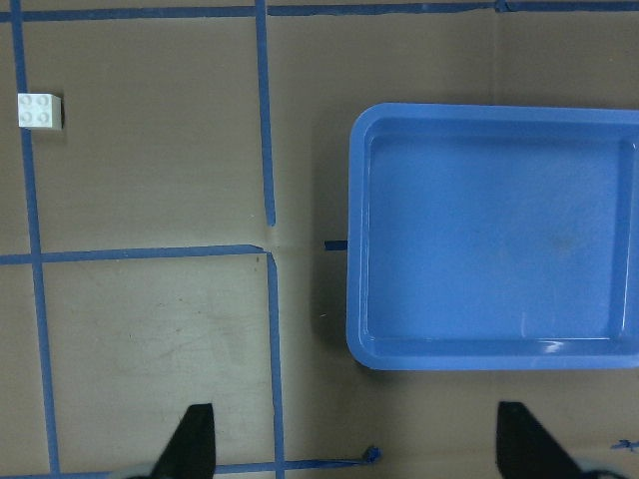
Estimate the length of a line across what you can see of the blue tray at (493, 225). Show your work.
Real span ≈ 26.3 cm
Edge pixels: (492, 107), (492, 368)
Apparent span = 368 - 107 = 261 px
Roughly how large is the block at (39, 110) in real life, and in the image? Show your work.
Real span ≈ 3.4 cm
Edge pixels: (39, 93), (39, 129)
Apparent span = 129 - 93 = 36 px
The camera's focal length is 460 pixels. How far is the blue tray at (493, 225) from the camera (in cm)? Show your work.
Depth = focal length · real span / apparent span = 460 · 26.3 / 261 = 46.4 cm
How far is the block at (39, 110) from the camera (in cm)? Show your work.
Depth = focal length · real span / apparent span = 460 · 3.4 / 36 = 43.4 cm
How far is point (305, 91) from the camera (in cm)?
47.4
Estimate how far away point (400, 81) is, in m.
0.477
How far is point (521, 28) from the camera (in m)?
0.479
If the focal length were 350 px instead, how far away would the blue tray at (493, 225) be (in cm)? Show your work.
Depth = focal length · real span / apparent span = 350 · 26.3 / 261 = 35.3 cm
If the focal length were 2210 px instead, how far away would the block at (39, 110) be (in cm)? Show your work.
Depth = focal length · real span / apparent span = 2210 · 3.4 / 36 = 208.7 cm
